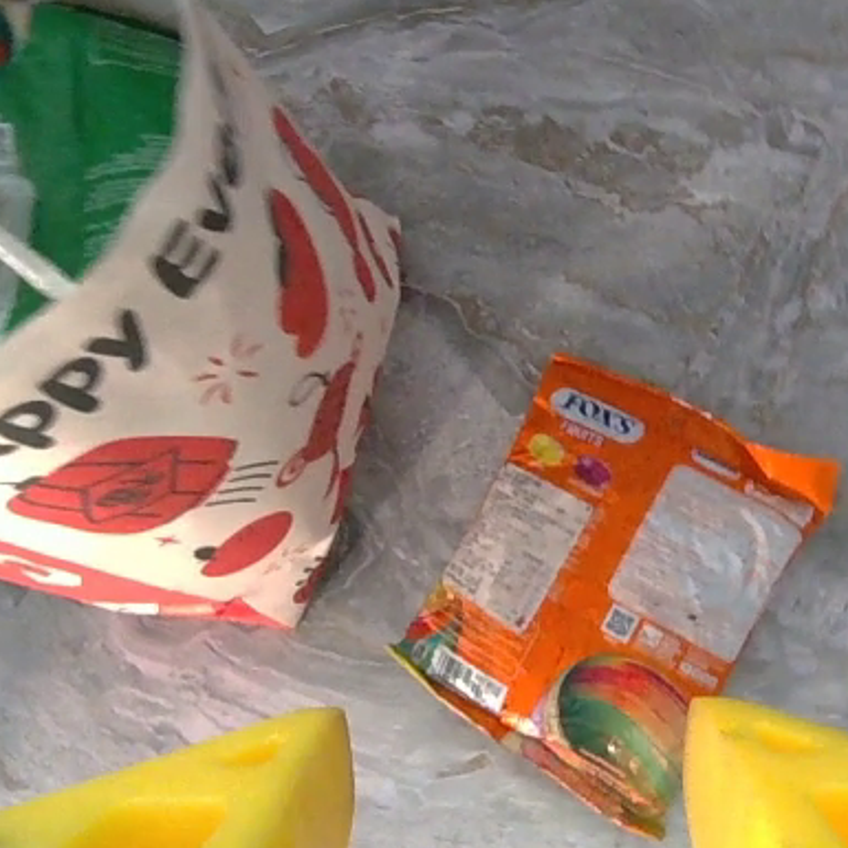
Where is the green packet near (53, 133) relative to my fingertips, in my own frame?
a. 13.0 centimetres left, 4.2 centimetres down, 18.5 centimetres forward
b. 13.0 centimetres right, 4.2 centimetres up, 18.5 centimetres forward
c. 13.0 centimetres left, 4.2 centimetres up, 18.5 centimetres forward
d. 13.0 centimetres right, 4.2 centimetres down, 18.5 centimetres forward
c.
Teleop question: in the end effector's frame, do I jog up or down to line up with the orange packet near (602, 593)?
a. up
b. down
b.
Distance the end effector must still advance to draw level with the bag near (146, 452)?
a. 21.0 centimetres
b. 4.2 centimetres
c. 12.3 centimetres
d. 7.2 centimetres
c.
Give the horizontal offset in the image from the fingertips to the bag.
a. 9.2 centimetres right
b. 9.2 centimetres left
b.
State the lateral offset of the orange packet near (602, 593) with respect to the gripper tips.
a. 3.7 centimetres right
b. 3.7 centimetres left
a.
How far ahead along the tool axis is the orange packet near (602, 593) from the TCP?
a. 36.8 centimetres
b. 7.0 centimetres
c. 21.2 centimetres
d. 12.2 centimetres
c.
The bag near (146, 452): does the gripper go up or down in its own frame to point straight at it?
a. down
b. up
a.
